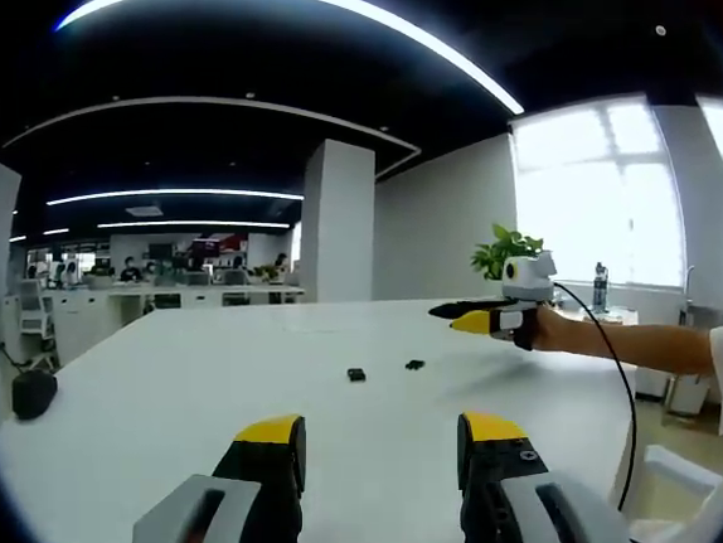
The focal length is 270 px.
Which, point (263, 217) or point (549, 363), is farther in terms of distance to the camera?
point (263, 217)

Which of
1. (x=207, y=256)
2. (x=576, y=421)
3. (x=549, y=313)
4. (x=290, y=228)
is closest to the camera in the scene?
(x=576, y=421)

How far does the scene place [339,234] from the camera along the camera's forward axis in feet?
10.05

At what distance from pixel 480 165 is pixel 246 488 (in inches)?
124.33

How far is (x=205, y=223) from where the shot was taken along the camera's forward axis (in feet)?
16.34

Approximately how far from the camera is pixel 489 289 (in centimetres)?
252.7

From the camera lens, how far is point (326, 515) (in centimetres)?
9.9

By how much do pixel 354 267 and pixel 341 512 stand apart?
120.54 inches

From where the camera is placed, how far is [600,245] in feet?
5.20

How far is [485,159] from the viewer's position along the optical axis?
2.55 metres

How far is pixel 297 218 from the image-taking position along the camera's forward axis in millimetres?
5449

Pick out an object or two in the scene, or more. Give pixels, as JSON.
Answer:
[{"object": "broad white table", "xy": [148, 393]}]

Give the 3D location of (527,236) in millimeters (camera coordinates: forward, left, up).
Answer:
(1004, -721, 170)

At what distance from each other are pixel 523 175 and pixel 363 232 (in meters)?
1.95

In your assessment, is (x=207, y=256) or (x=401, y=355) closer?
(x=401, y=355)

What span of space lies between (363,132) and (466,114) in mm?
1253

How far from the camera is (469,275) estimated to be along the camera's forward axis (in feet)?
9.07

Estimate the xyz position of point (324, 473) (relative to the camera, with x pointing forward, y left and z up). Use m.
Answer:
(0.138, 0.026, -0.132)
